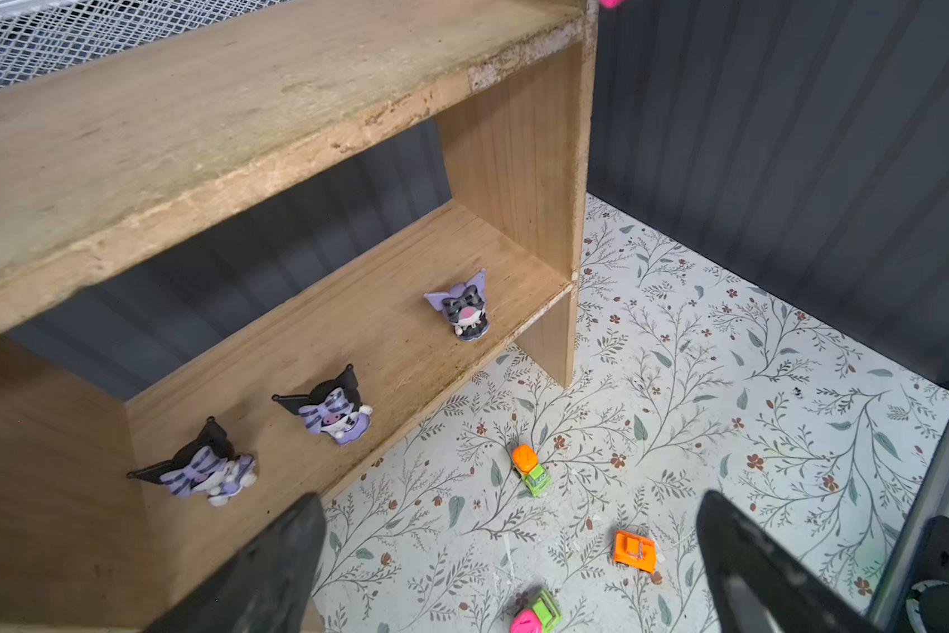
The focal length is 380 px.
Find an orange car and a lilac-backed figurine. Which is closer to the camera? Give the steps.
Orange car: at (633, 547), depth ≈ 39.0 cm
Lilac-backed figurine: at (462, 304), depth ≈ 30.3 cm
Depths: 30.3 < 39.0
Closer: lilac-backed figurine
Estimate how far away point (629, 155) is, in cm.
73.2
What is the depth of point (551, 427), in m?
0.51
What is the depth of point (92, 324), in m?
0.45
